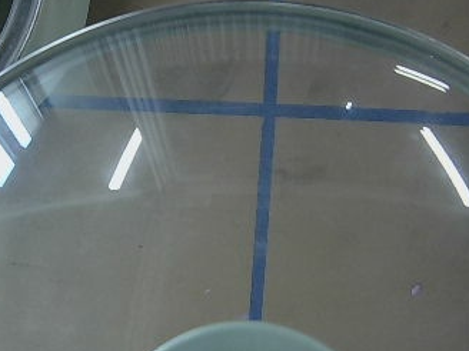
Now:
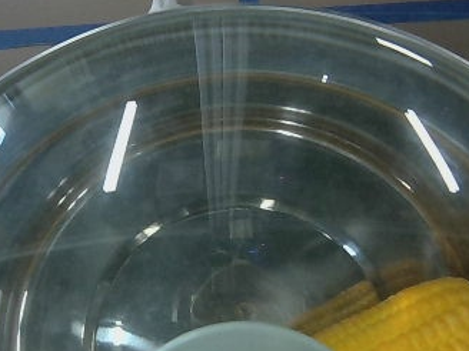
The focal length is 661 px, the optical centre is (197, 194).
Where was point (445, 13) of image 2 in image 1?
out of view
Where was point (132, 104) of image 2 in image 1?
out of view
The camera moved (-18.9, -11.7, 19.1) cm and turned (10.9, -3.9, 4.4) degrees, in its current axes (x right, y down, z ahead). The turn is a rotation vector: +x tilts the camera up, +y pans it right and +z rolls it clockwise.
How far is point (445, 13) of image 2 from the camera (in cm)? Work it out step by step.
Same point in image 1: out of view, so can't triangulate
Depth by eye ~ 31.5 cm
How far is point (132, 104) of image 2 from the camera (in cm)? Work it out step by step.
Same point in image 1: out of view, so can't triangulate
Depth by eye ~ 22.4 cm
